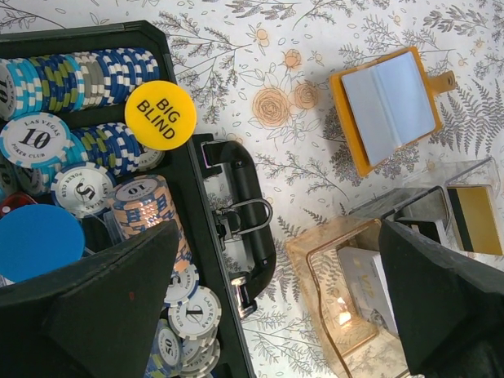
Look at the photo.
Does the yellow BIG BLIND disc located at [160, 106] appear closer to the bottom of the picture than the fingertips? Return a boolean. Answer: False
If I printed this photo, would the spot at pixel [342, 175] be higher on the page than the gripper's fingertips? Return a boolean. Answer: True
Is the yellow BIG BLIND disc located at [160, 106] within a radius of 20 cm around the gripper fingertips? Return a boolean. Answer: True
